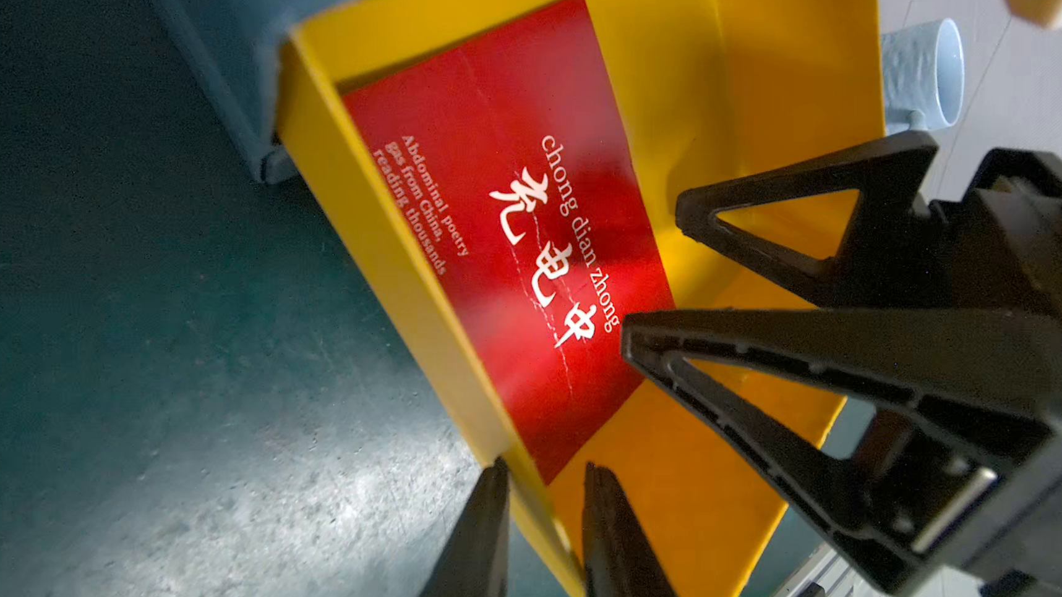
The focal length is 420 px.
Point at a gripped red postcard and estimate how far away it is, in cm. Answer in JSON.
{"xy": [492, 131], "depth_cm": 12.7}
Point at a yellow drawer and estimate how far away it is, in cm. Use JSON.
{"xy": [731, 2], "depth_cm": 18.8}
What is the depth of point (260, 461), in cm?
15.7
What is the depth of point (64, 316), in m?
0.127
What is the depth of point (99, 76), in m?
0.130
